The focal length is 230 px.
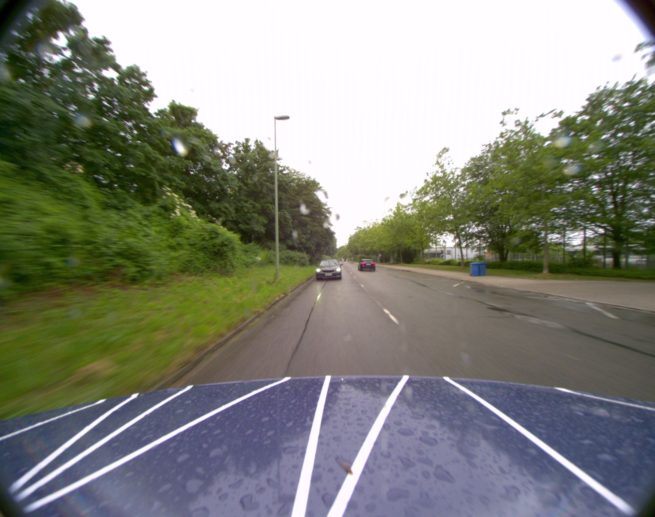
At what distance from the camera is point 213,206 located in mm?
20630

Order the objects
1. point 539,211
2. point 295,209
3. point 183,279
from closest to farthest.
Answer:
point 183,279 < point 539,211 < point 295,209

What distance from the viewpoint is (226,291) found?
29.4 feet

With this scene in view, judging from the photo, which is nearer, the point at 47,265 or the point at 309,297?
the point at 47,265

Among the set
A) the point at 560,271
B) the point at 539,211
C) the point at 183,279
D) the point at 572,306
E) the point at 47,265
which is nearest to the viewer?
the point at 47,265

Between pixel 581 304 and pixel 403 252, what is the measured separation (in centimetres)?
4065

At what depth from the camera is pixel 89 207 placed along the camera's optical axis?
395 inches

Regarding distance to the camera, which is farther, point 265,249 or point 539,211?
point 265,249

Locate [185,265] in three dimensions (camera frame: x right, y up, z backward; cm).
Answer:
(-689, -22, -1110)

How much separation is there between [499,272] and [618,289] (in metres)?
9.80

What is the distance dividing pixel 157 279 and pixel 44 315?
155 inches

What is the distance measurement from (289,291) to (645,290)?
50.2ft

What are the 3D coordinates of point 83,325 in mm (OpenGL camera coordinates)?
(-4639, -1209, -4342)

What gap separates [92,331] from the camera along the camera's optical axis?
4236 mm

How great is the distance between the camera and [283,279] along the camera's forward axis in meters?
14.1

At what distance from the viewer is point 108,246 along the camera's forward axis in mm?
7355

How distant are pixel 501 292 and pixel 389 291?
5.27m

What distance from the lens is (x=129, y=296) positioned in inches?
266

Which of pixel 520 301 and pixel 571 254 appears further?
pixel 571 254

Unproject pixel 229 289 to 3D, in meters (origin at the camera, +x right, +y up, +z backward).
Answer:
(-4.05, -1.18, -9.42)

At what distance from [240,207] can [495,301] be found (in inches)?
1021

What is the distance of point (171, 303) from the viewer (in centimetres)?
641

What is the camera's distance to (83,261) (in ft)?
22.8
